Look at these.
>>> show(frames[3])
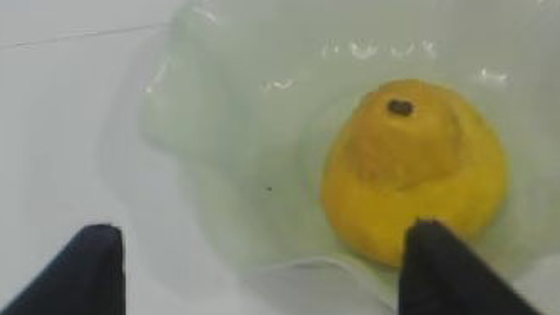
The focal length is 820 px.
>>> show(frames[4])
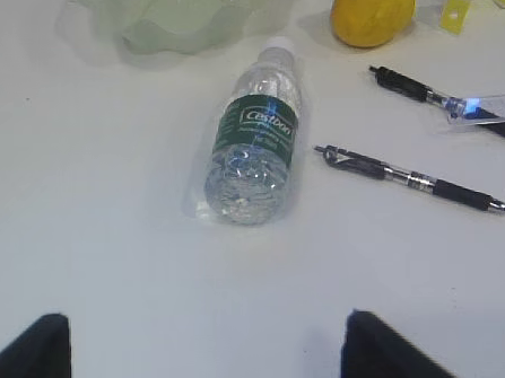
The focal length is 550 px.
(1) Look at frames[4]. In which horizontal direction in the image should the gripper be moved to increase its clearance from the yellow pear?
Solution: left
